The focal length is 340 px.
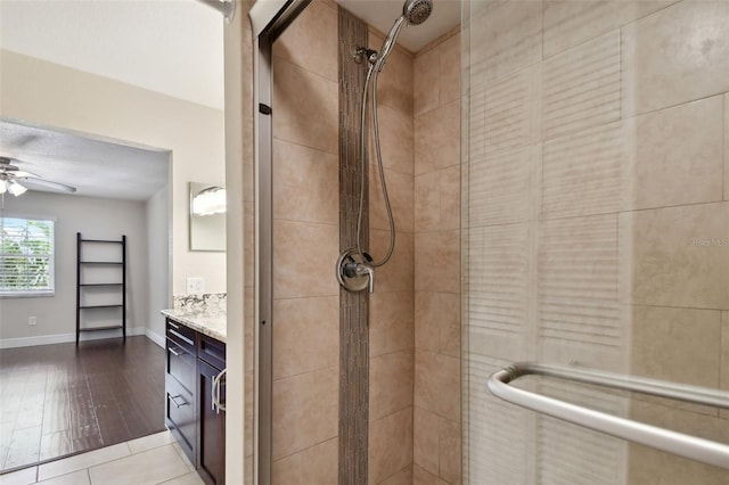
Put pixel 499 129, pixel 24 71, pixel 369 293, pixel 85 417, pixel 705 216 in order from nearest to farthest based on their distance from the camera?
1. pixel 705 216
2. pixel 499 129
3. pixel 369 293
4. pixel 24 71
5. pixel 85 417

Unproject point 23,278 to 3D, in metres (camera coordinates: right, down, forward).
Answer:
(-5.25, 0.55, 5.29)

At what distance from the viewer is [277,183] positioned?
1.28m

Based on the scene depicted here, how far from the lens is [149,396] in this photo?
3188 mm

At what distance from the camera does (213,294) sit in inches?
115

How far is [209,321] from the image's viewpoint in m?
2.00

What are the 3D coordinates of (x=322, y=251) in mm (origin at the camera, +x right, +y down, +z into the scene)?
(-171, 35, 1413)

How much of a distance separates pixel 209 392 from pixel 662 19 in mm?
2112

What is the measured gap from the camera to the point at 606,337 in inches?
27.8

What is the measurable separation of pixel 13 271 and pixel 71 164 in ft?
8.73

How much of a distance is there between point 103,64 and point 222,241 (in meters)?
1.46

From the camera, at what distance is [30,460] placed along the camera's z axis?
2.15m

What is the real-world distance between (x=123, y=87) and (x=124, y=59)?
1.14 feet

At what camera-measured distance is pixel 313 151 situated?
139cm

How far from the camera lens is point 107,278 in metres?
5.97

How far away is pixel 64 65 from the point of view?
2.25m

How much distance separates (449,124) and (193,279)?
2301 mm

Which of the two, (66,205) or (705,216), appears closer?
(705,216)

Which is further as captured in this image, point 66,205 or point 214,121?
point 66,205

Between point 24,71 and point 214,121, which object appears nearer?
point 24,71

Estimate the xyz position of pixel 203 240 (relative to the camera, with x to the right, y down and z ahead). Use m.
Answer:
(-1.36, -0.01, 2.89)

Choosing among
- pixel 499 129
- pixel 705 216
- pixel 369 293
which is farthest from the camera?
pixel 369 293

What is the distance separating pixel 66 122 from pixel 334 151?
203 centimetres
